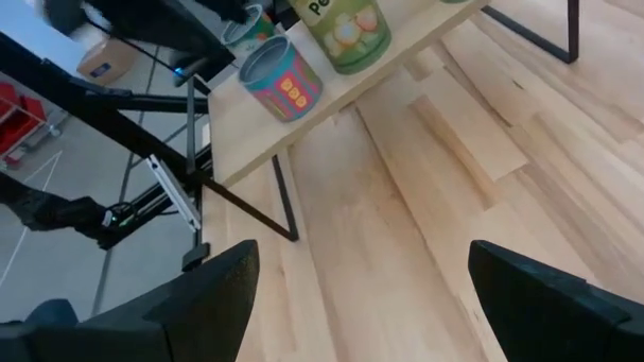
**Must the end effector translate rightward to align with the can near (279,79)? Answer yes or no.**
No.

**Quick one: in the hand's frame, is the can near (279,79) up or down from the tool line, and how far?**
Up: 4.3 cm.

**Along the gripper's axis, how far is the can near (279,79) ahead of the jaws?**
~24.1 cm.

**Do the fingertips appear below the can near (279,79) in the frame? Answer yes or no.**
Yes.

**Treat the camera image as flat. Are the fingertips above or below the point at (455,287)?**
Above.

